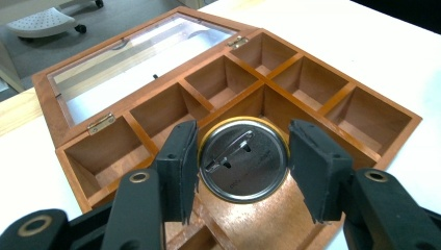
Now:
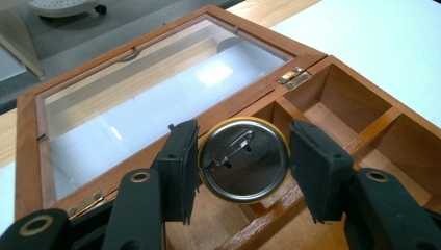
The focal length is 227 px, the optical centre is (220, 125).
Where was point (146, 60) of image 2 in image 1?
[131, 50]
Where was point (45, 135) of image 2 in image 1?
[61, 94]
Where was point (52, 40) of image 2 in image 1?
[33, 59]
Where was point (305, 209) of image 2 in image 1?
hidden
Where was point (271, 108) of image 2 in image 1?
[223, 61]
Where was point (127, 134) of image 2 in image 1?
[122, 95]
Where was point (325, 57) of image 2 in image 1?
[258, 29]
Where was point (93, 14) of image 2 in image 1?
[73, 33]
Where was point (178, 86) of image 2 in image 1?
[158, 62]
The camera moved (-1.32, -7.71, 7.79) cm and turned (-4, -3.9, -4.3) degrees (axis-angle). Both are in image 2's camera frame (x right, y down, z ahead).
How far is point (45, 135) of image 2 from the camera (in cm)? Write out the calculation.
Same point in image 1: (61, 94)
Lens distortion: small
With the camera's turn undone = (61, 94) rotated by (4, 3.9, 4.3) degrees = (84, 68)
Parallax in y = 68 − 135 = -67 px
Pixels from centre = 68 − 125 = -57 px
Depth = (focal length × move down − pixels from centre × move ahead) / parallax = (227 × (-7.71) − (-57) × 7.79) / (-67) = (-1750.17 − (-444.03)) / (-67) = -1306.14 / (-67) = 19.5 cm
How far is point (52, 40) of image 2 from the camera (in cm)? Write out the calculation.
Same point in image 1: (33, 59)
Lens distortion: small
With the camera's turn undone = (33, 59) rotated by (4, 3.9, 4.3) degrees = (59, 32)
Parallax in y = 32 − 40 = -8 px, too small to triangulate
Depth by eye ≈ 133.8 cm
